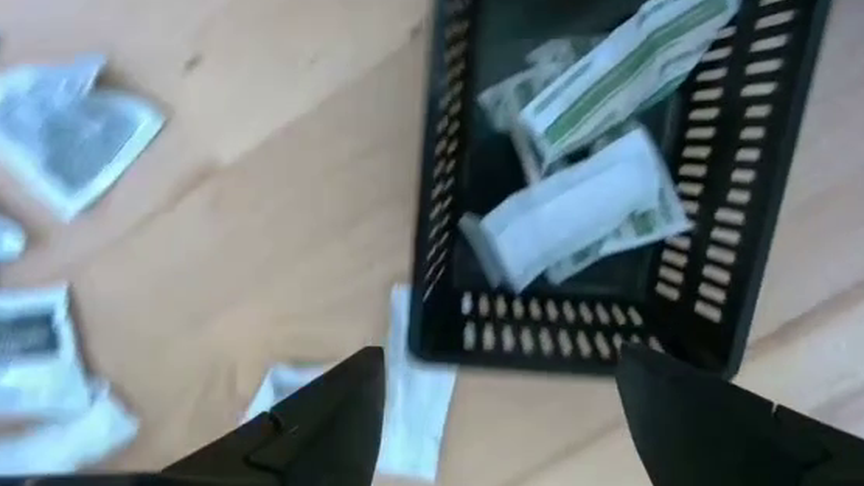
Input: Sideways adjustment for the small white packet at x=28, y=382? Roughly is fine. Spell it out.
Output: left: eighteen centimetres
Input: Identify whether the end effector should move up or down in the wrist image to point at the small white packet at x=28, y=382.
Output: down
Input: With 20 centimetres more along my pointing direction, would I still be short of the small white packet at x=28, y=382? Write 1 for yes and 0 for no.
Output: 0
